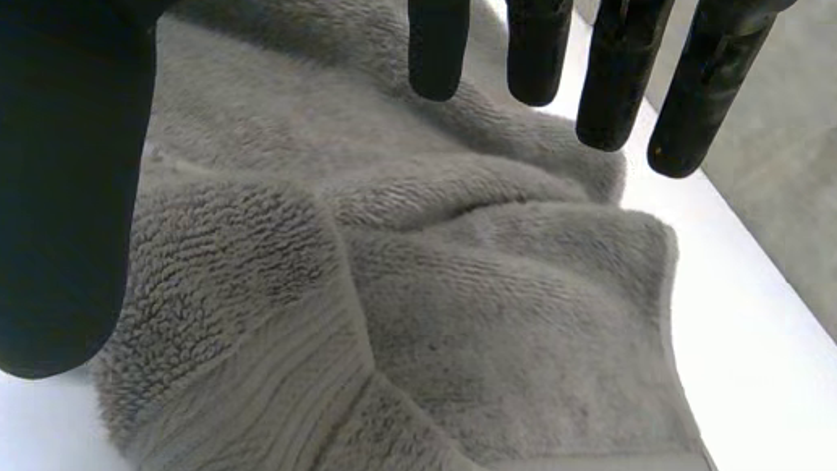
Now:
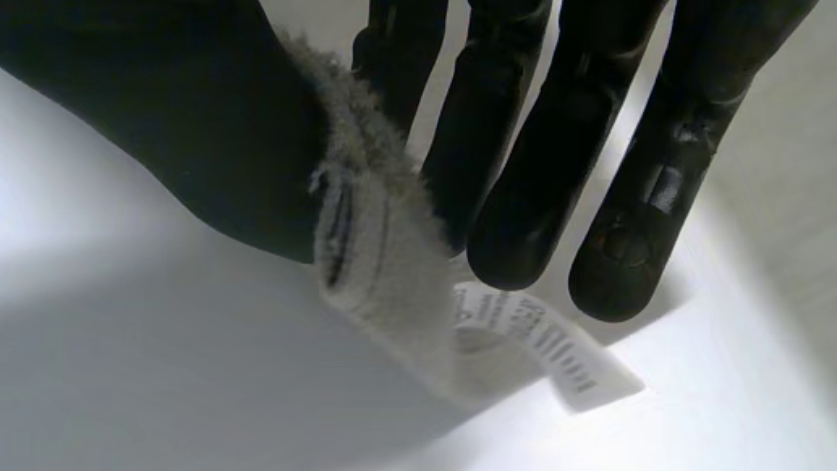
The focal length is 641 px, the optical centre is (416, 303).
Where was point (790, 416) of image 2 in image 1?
out of view
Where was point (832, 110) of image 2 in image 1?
out of view
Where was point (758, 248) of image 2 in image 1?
out of view
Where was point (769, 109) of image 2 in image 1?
out of view
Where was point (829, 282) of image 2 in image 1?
out of view
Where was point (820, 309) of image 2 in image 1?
out of view
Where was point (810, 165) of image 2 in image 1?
out of view
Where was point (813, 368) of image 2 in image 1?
out of view
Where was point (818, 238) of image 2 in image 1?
out of view
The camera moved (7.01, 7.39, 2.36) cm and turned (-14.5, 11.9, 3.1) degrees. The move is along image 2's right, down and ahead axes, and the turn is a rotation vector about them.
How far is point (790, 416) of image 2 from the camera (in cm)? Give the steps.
Match in image 1: out of view, so can't triangulate
Depth by eye ~ 53.0 cm
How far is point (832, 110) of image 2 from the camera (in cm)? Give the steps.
Match in image 1: out of view, so can't triangulate
Depth by eye ~ 53.2 cm
